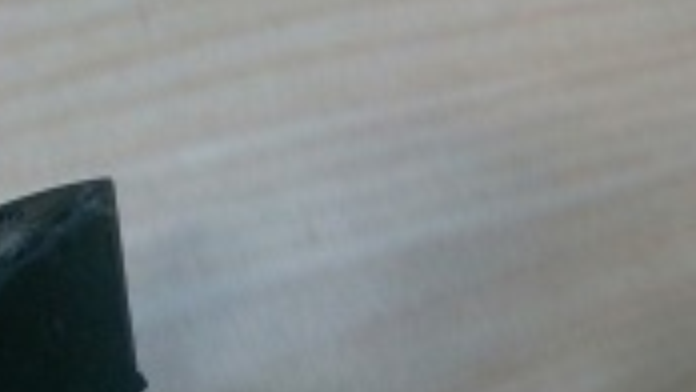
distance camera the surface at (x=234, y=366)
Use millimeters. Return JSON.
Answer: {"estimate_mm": 117}
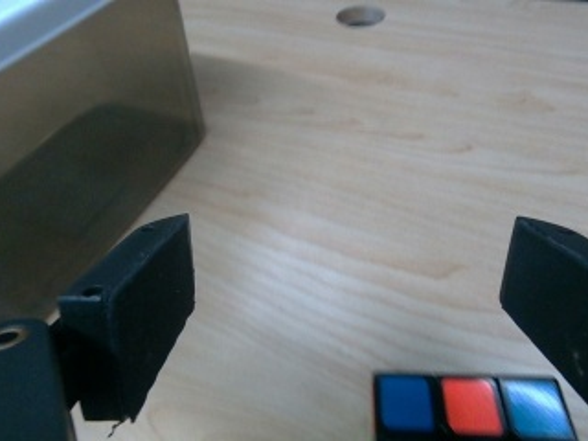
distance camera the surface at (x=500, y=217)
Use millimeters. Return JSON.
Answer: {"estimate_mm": 225}
